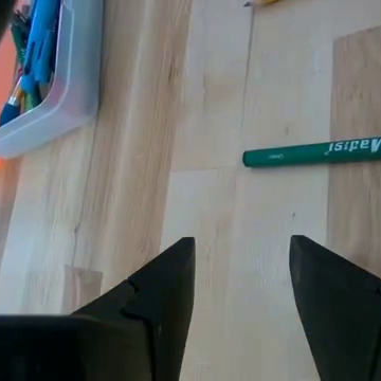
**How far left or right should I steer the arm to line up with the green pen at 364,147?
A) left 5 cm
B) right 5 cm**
B

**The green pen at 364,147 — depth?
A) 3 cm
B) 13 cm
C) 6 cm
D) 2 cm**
B

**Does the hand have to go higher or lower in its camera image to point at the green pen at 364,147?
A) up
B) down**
A

